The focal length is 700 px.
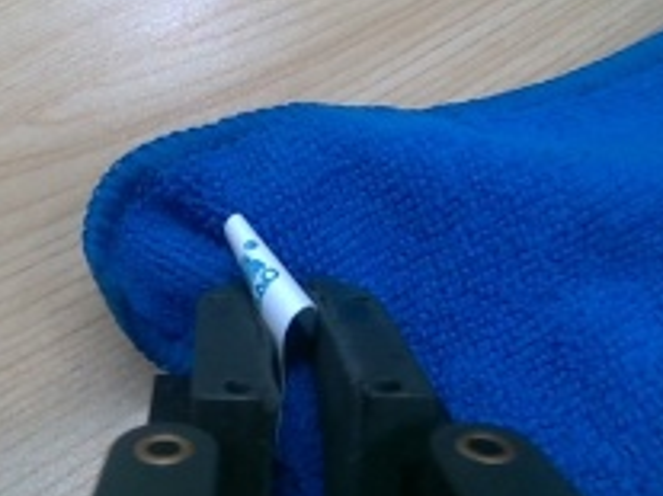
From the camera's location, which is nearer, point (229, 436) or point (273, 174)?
point (229, 436)

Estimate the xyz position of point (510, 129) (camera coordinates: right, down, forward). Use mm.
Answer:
(31, -21, 134)

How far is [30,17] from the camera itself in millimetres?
152

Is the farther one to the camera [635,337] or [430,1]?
[430,1]

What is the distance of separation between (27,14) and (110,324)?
0.087 meters

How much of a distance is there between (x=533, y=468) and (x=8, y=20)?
5.64 inches

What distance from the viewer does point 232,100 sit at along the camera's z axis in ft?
0.480

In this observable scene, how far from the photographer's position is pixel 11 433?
0.101 meters

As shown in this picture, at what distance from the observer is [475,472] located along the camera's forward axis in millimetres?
67

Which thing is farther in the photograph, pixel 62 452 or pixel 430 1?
pixel 430 1

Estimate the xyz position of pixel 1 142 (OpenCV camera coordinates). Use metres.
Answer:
(-0.066, -0.022, 0.132)

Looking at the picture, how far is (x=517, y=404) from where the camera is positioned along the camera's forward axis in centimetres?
9.8

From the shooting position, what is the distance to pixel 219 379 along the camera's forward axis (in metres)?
0.075

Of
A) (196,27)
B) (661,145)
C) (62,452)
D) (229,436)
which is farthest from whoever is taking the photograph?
(196,27)

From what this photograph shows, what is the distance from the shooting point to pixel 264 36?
0.158 meters

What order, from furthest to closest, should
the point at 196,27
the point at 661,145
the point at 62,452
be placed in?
the point at 196,27
the point at 661,145
the point at 62,452

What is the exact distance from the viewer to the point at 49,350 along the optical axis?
11.0 centimetres

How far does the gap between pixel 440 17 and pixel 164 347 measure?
0.108m

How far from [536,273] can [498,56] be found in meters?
0.072

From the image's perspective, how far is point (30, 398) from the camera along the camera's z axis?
0.344 ft

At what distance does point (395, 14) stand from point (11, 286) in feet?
0.346

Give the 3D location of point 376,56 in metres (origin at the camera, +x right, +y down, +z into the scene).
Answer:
(0.009, -0.042, 0.159)
